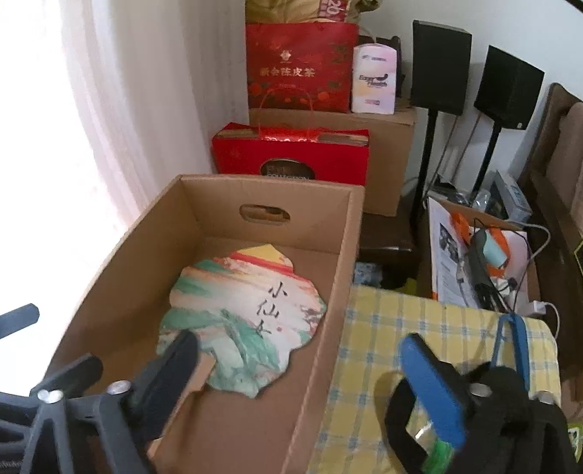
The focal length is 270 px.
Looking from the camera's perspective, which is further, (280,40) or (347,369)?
(280,40)

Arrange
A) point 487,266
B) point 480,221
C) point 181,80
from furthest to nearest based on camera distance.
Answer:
point 480,221, point 487,266, point 181,80

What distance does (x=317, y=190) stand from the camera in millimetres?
285

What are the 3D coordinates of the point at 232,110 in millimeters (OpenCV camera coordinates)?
(-137, -294, 558)

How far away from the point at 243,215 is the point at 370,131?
0.348 m

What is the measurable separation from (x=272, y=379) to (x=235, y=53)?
1.929 feet

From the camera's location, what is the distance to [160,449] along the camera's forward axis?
181 mm

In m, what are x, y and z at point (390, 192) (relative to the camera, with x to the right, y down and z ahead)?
(0.244, -0.114, 0.619)

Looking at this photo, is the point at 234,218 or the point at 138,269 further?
the point at 234,218

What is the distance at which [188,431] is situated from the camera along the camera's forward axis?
7.77 inches

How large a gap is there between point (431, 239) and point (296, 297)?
384 mm

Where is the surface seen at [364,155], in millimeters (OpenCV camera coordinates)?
(136, -155, 473)

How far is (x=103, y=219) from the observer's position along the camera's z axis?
0.932ft

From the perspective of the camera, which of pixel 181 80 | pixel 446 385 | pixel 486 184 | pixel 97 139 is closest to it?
pixel 446 385

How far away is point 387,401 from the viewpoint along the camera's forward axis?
0.712 feet

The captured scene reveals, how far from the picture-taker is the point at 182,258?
35.2 centimetres

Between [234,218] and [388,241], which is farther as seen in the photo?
[388,241]

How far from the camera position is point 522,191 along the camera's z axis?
2.224ft

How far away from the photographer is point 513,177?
2.455ft

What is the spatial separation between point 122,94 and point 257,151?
299 mm

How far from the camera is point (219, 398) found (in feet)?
0.736

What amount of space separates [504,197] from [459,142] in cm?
25.7

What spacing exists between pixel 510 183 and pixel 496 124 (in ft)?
0.781
